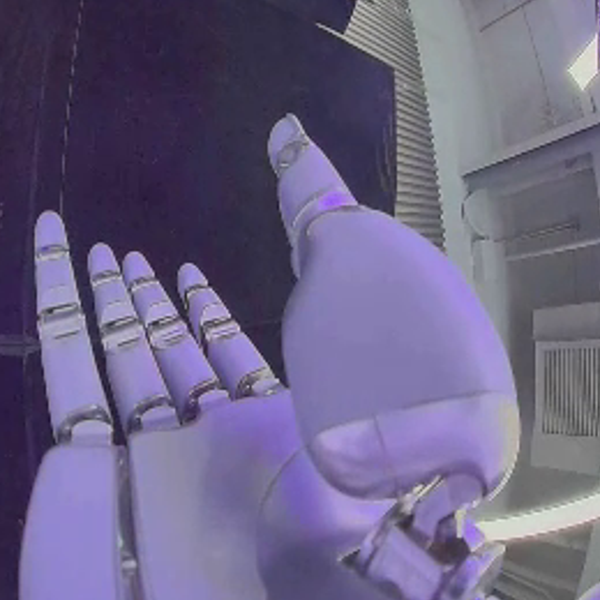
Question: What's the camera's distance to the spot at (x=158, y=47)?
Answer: The spot at (x=158, y=47) sits about 57.3 cm away.

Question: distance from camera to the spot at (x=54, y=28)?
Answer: I'd say 45.7 cm.

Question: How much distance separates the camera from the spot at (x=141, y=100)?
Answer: It's roughly 57.6 cm from the lens.

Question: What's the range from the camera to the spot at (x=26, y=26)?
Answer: Estimated at 41.4 cm.

